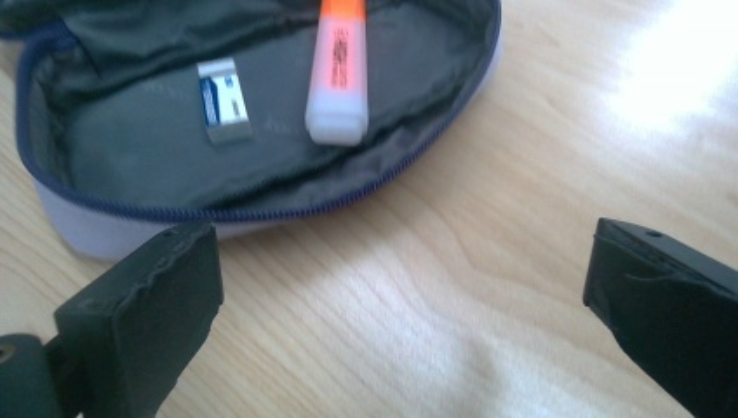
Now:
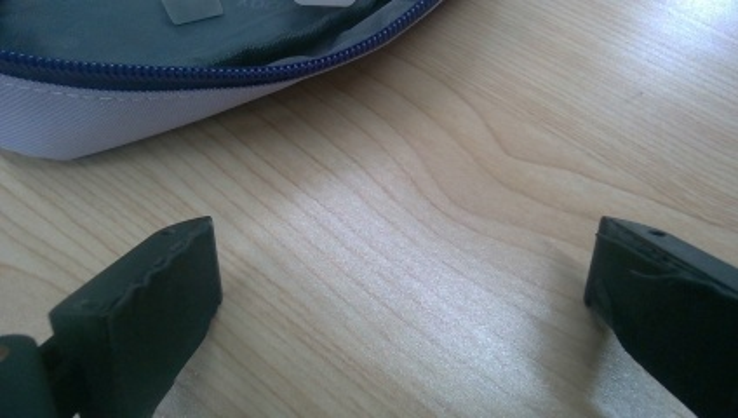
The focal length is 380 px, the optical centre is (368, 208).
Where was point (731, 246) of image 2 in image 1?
hidden
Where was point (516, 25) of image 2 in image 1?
[486, 152]
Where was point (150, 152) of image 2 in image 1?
hidden
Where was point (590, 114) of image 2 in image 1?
[540, 234]
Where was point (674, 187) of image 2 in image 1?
hidden
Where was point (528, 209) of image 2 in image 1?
[488, 316]
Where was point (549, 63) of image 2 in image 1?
[510, 188]
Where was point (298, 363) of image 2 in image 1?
out of view
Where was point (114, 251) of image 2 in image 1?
hidden
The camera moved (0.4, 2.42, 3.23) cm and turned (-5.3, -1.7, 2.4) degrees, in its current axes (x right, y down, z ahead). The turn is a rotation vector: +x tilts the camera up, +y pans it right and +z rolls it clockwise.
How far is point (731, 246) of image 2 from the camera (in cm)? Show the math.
Same point in image 1: hidden, so can't triangulate
Depth ≈ 10.2 cm
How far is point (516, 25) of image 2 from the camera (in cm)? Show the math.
Same point in image 1: (486, 152)
Lens distortion: small
Corrected for the turn = (486, 152) rotated by (5.3, 1.7, -2.4) degrees = (498, 109)
Disparity in y = 109 - 25 = 84 px
Pixels from centre = 109 - 208 = -99 px
Depth = (focal length × move down - pixels from centre × move ahead) / disparity = (380 × 2.42 - (-99) × 3.23) / 84 = (919.6 - (-319.77)) / 84 = 1239.37 / 84 = 14.8 cm
